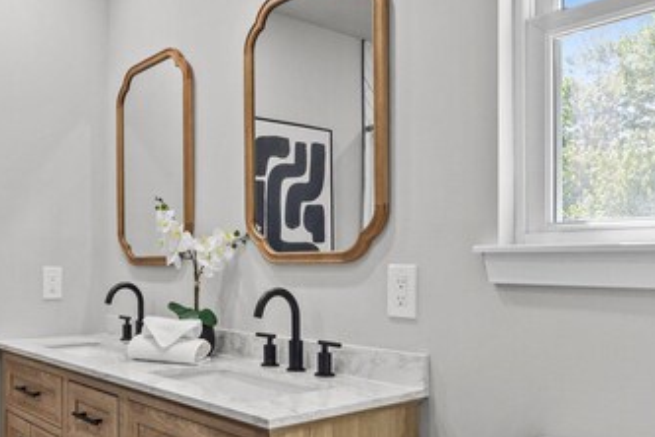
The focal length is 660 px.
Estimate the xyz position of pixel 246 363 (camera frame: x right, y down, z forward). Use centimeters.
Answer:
(-25, 44, 198)

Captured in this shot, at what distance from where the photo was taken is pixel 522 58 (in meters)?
1.60

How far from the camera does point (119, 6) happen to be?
9.15 feet

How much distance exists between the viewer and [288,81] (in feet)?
6.68

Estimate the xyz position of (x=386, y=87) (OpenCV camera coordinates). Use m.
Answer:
(0.14, -0.33, 1.78)

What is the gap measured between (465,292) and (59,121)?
1.86m

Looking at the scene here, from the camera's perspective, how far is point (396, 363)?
1687 millimetres

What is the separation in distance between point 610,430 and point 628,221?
0.42m

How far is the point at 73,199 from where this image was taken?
8.71 ft

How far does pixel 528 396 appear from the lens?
1482 millimetres

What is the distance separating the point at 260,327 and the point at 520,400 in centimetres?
83

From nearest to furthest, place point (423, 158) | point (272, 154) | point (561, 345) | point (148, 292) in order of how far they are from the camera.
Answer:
1. point (561, 345)
2. point (423, 158)
3. point (272, 154)
4. point (148, 292)

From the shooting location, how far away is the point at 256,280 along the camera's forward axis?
2075 mm

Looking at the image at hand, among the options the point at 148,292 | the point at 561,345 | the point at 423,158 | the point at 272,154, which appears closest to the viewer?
the point at 561,345

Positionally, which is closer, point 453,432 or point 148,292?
point 453,432

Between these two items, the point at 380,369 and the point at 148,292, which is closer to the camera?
the point at 380,369

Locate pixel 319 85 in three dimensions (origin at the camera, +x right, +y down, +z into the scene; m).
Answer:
(-0.03, -0.38, 1.95)

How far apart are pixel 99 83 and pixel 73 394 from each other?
4.84ft

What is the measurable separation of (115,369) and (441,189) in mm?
995

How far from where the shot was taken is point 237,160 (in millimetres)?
2182

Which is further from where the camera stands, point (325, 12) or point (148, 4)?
point (148, 4)

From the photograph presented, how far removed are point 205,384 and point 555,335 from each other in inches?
31.5

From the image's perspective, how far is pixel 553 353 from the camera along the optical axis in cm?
146
